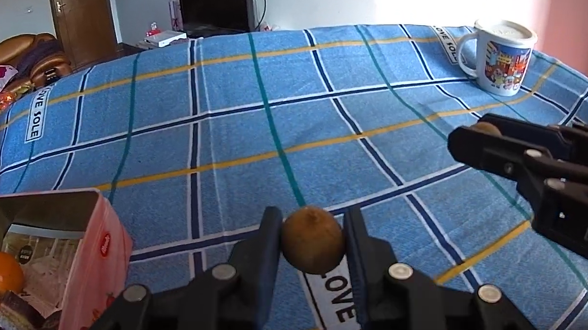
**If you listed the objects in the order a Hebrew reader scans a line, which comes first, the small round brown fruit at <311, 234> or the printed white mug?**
the printed white mug

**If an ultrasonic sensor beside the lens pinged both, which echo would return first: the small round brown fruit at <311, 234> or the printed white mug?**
the small round brown fruit

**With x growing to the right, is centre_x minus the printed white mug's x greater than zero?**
no

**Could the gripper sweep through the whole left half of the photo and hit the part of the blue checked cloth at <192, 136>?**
yes

